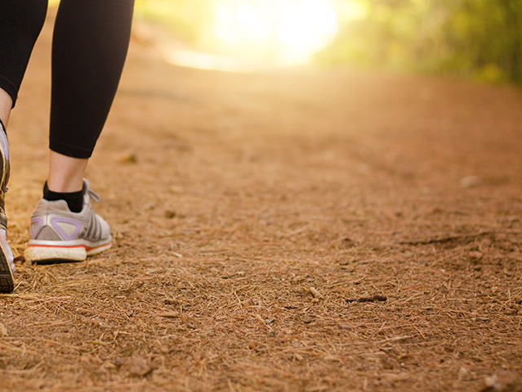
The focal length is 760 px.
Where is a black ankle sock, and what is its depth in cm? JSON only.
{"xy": [67, 197], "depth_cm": 122.8}
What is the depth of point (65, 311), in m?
1.042
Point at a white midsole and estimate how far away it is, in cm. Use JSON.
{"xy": [62, 252], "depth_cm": 121.2}
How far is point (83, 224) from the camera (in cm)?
123.4
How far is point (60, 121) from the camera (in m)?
1.181
